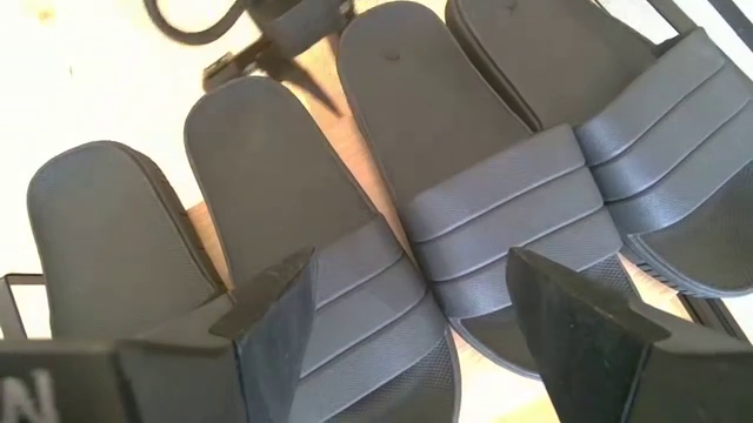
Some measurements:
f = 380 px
side-to-side offset of the black slides @ (352, 201) from fingertips
(A) left: 0.9 inches
(B) right: 0.9 inches
A
How far forward must the end effector still travel before its fingertips draw level with the black slides @ (352, 201)?
(A) 3.7 inches
(B) 5.2 inches
A
